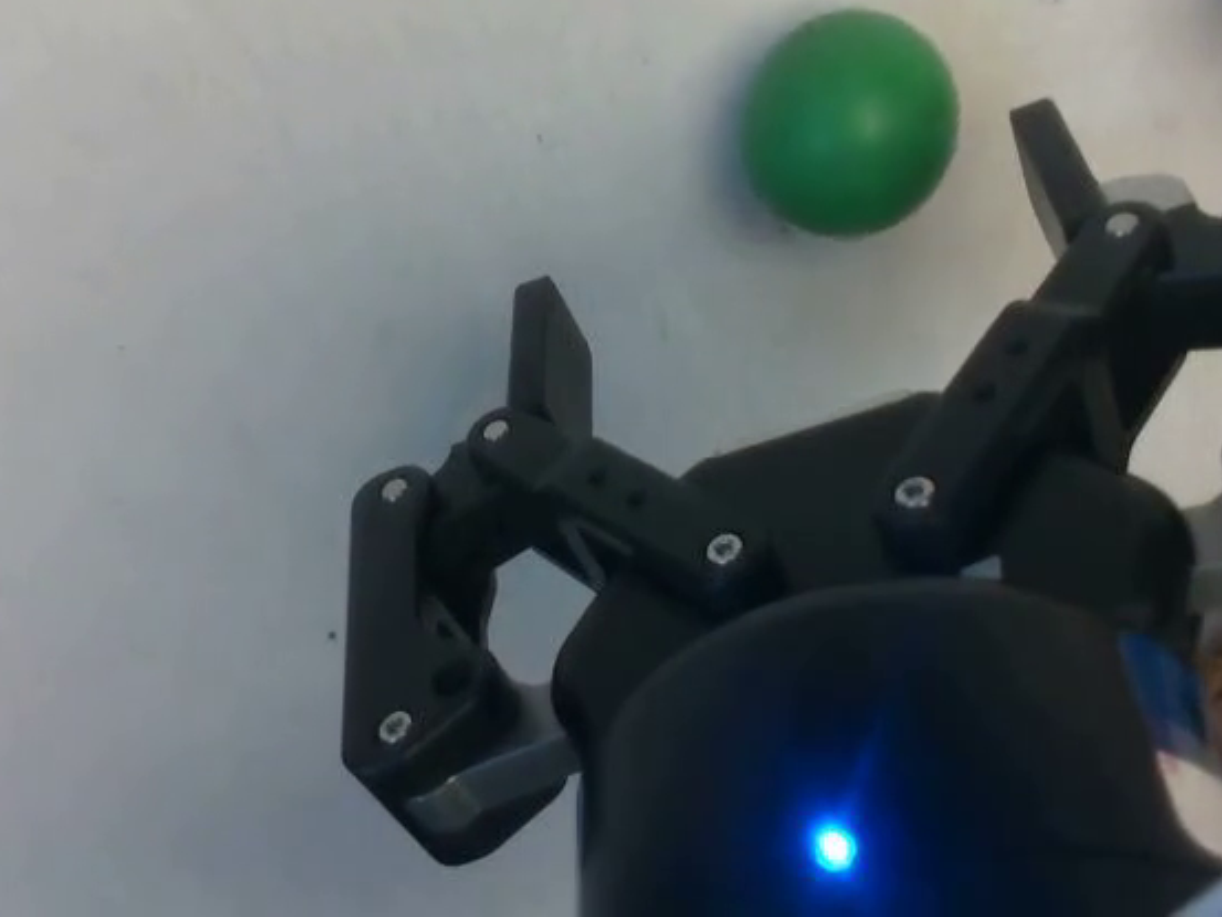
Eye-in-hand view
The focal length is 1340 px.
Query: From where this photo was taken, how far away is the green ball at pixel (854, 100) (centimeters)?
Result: 25.1 cm
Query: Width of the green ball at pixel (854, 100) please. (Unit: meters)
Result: 0.041 m
